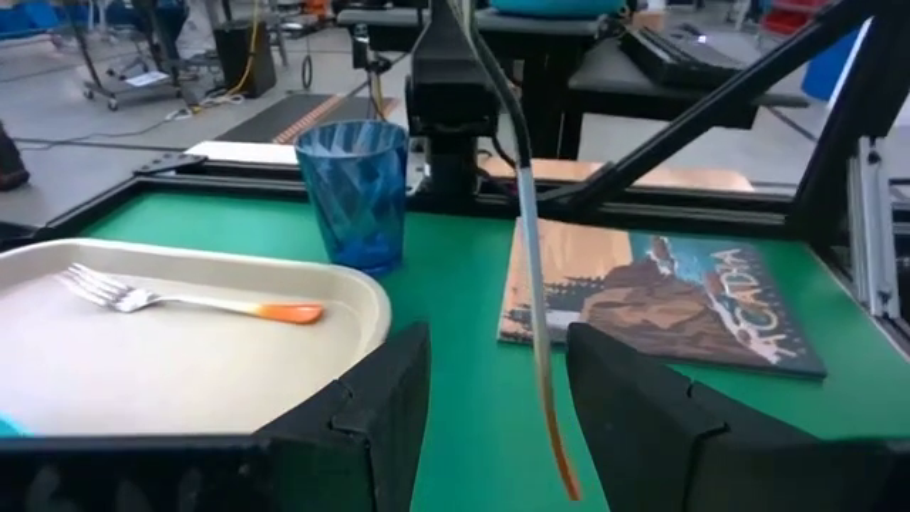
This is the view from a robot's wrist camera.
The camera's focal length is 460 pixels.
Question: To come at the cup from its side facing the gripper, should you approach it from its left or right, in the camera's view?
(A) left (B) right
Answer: B

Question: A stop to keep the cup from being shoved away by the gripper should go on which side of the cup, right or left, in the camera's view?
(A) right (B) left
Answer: B

